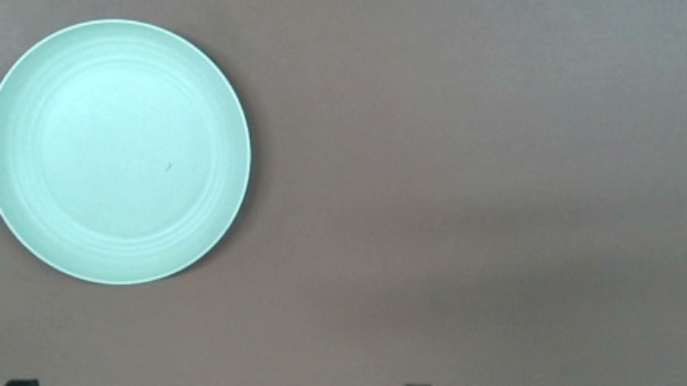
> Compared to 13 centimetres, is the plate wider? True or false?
true
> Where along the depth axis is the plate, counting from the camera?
54.0 centimetres
